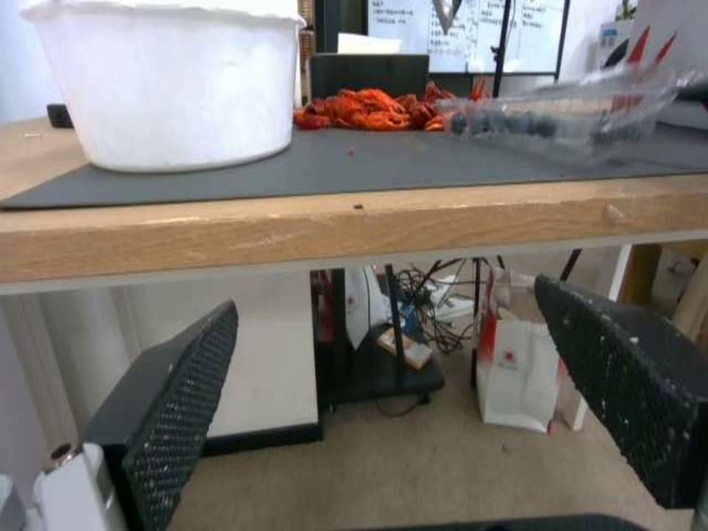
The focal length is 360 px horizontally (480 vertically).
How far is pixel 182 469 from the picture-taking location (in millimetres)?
82

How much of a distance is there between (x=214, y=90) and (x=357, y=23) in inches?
100.22

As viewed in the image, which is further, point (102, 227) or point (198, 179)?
point (198, 179)

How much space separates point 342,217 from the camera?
21.6 centimetres

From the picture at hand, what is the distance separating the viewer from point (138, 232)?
0.668ft

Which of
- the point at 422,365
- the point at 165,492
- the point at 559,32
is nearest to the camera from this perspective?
the point at 165,492

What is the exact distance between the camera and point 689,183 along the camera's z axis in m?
0.26

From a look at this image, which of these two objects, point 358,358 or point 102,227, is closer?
point 102,227

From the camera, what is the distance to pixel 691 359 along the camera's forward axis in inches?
2.93

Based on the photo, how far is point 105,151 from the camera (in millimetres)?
284

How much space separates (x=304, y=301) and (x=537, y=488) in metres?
0.78

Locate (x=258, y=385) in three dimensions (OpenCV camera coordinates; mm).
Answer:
(-271, 260, 1073)

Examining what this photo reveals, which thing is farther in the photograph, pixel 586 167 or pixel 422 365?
pixel 422 365

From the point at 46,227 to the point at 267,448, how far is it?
40.31 inches

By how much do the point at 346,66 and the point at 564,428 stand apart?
1.11 m

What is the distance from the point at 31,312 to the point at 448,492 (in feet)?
3.61

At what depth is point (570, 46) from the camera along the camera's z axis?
258.9 cm

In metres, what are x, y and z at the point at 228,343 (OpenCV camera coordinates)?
(-0.037, 0.017, 0.110)

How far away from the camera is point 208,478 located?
1.04 meters

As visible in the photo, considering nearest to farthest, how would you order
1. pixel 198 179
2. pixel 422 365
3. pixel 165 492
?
pixel 165 492 < pixel 198 179 < pixel 422 365

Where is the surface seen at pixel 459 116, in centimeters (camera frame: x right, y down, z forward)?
(13.3, -13.8, 42.5)

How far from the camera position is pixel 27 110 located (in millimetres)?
792

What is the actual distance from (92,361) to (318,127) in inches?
31.96
